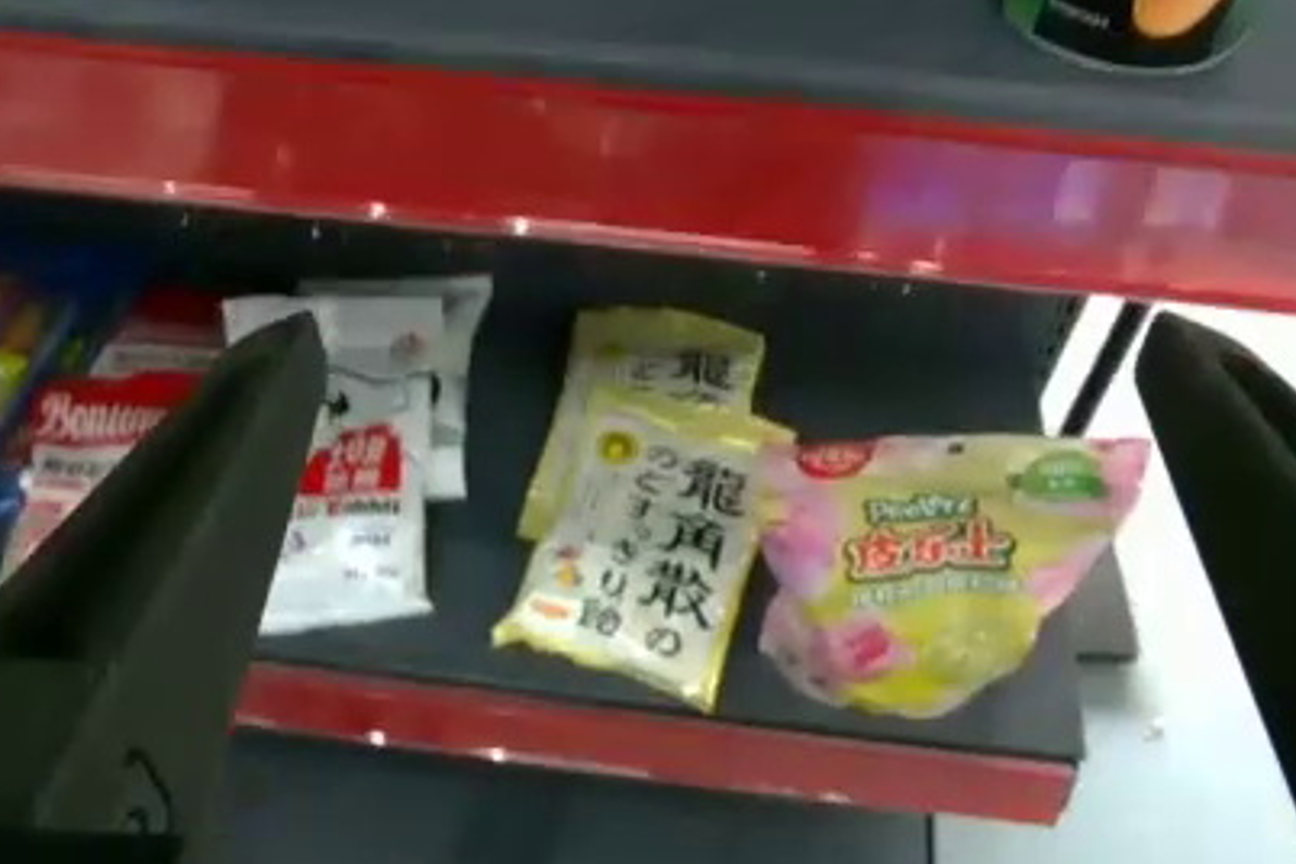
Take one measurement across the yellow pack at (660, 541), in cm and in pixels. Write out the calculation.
Physical size ≈ 11.8 cm
Edge pixels: (560, 510), (747, 569)
Size in pixels = √((747 - 560)² + (569 - 510)²) = 196 px
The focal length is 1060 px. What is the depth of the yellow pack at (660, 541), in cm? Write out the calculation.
Distance from the camera = focal length × physical size / size in pixels = 1060 × 11.8 / 196 = 63.8 cm
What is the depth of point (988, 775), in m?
0.588
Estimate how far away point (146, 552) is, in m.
0.087
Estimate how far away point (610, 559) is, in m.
0.629
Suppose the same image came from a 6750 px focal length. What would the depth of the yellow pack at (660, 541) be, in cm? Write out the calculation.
Distance from the camera = focal length × physical size / size in pixels = 6750 × 11.8 / 196 = 406.4 cm
